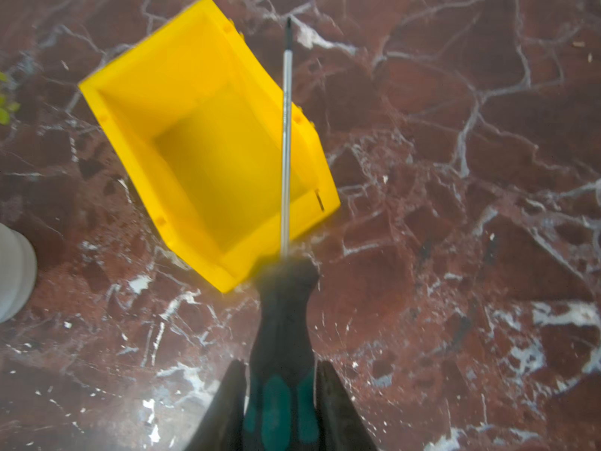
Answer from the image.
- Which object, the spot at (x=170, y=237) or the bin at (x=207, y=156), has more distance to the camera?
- I think the bin at (x=207, y=156).
